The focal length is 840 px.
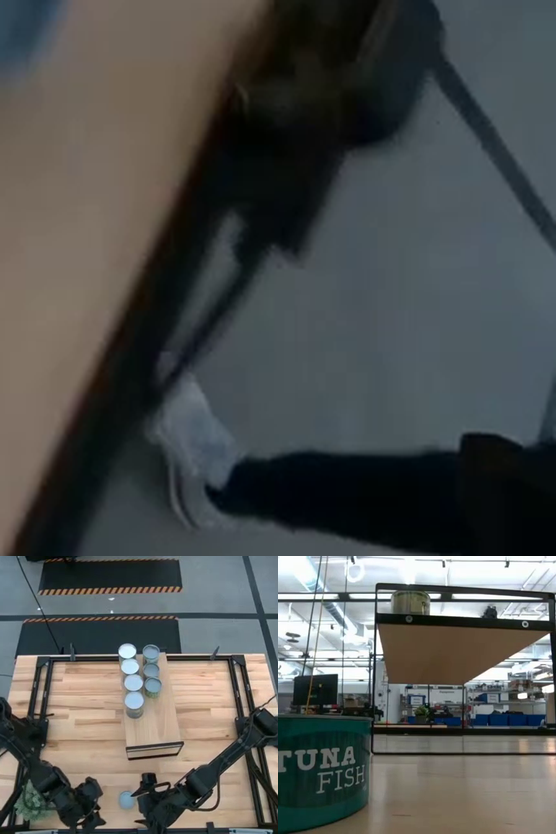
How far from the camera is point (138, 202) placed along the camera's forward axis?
0.24m

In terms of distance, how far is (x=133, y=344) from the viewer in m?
0.23

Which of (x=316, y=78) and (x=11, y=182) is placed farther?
(x=316, y=78)

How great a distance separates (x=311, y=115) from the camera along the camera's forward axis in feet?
0.76

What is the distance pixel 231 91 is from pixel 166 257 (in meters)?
0.06

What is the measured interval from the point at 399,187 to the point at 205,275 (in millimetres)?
1575

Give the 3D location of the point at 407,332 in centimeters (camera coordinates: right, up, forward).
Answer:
(25.9, -11.4, 178.3)

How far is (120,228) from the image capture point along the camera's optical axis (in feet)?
0.76

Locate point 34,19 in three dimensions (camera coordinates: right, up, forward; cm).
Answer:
(-5.3, 5.6, 18.0)

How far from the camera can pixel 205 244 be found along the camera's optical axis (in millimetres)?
248

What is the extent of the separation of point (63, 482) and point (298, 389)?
130.6 centimetres

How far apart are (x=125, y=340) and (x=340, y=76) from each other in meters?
0.09

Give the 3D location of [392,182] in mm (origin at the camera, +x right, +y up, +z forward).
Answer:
(222, 191, 1764)

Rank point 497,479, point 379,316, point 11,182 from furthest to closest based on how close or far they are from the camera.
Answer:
1. point 379,316
2. point 11,182
3. point 497,479

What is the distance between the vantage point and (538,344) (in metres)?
2.20

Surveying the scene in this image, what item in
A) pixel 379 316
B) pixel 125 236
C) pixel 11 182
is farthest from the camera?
pixel 379 316

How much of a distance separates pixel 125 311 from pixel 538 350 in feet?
6.87

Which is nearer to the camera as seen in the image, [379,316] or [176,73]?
[176,73]

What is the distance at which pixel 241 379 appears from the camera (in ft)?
4.58

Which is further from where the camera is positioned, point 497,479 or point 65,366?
point 65,366

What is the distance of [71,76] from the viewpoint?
221mm

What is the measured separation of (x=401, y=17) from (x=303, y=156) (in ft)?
0.15

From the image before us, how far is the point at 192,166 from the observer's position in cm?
25.2
